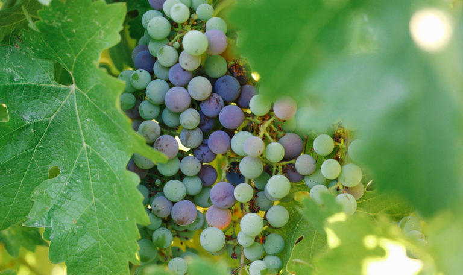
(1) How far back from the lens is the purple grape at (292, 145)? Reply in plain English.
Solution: The purple grape at (292, 145) appears at a camera distance of 27.8 cm.
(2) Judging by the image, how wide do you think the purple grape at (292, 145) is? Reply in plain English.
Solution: Edge to edge, the purple grape at (292, 145) spans 1.2 cm.
